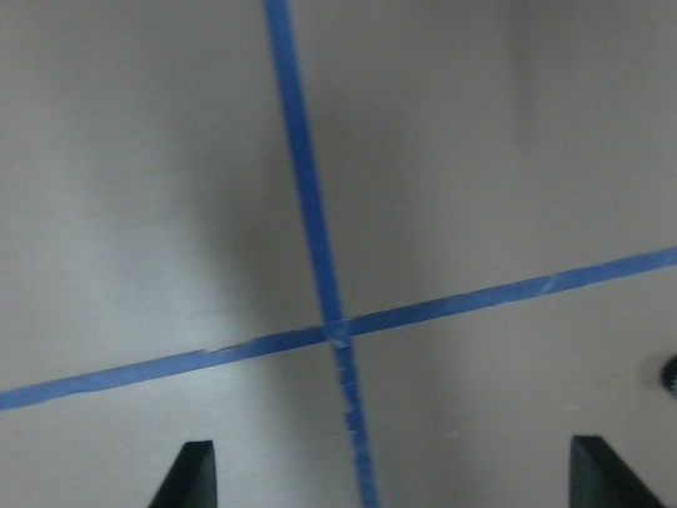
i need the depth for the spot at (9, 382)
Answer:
28.0 centimeters
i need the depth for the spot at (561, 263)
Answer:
28.1 centimeters
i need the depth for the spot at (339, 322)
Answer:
28.2 centimeters
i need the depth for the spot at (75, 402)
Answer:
28.5 centimeters
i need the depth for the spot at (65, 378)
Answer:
28.1 centimeters
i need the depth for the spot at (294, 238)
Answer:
26.7 centimeters
